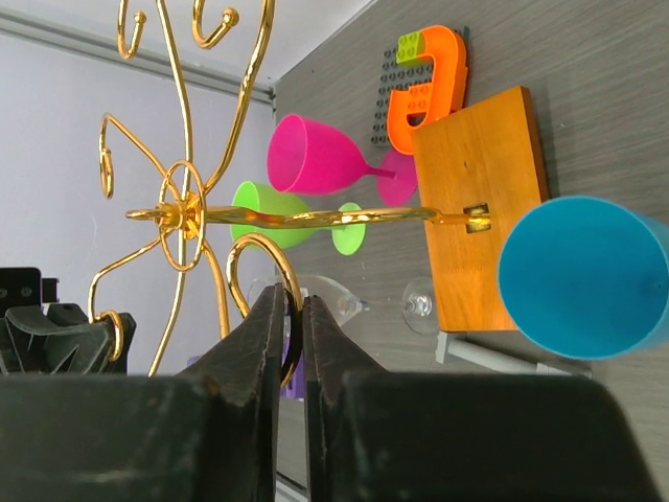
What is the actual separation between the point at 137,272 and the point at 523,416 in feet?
2.59

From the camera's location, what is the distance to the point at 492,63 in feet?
1.57

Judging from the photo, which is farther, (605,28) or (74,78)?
(74,78)

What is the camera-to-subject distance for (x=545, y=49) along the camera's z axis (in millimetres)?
435

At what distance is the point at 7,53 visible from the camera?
2.151 feet

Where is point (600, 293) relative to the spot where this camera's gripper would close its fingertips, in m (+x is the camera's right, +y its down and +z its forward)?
(0.187, 0.010, 0.158)

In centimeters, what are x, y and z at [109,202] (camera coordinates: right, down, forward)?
(-37.6, -8.1, 72.7)

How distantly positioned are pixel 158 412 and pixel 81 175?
31.26 inches

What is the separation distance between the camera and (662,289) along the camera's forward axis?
337 millimetres

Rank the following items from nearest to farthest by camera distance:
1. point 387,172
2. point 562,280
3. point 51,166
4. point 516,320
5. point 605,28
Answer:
point 516,320, point 562,280, point 605,28, point 387,172, point 51,166

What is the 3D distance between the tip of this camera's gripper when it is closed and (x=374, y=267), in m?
0.46

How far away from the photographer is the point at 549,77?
0.43 metres

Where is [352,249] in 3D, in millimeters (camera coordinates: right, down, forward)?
(24, -2, 638)

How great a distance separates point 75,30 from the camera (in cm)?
69.1

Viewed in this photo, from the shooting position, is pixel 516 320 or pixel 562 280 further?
pixel 562 280

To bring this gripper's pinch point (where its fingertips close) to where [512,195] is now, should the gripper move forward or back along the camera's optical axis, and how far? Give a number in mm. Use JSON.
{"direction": "forward", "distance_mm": 268}

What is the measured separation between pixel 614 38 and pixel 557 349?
294mm

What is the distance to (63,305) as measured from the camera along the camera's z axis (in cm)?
34.5

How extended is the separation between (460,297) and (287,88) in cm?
54.8

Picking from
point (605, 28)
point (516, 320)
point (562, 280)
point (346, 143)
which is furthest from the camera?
point (346, 143)

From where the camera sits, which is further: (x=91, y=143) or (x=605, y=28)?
(x=91, y=143)

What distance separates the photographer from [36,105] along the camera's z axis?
2.209 ft

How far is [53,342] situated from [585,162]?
1.453 feet

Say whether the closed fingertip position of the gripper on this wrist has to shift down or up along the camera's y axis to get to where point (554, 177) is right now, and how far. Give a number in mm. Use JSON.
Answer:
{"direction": "up", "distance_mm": 83}

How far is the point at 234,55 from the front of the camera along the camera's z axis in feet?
2.62

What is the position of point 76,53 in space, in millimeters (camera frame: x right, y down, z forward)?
(-427, -327, 715)

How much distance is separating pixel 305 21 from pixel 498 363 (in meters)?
0.57
